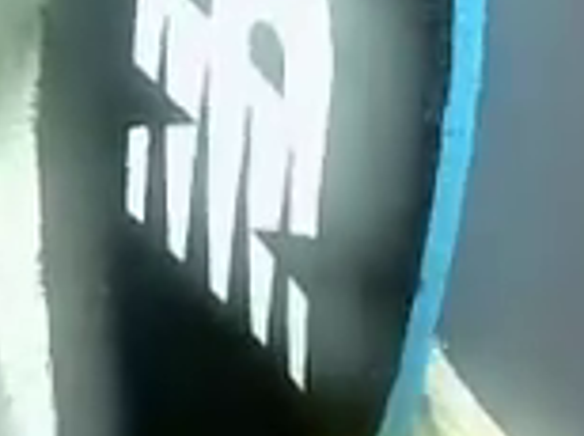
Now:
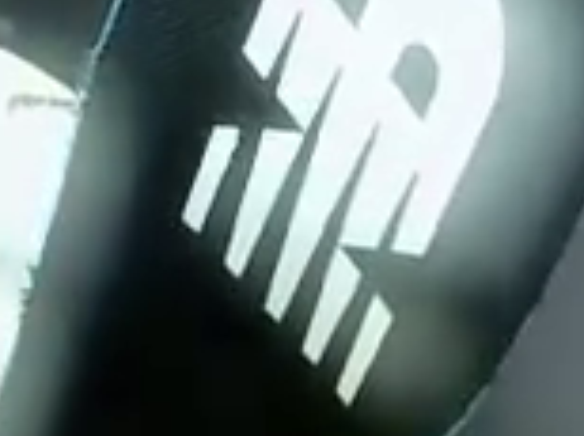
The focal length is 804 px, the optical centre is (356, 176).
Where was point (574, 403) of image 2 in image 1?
out of view
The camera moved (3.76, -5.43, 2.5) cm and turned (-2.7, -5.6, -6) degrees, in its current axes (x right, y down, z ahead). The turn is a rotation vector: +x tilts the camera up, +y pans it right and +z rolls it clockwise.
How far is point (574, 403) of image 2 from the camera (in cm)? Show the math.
In image 1: out of view, so can't triangulate
Depth by eye ≈ 17.7 cm
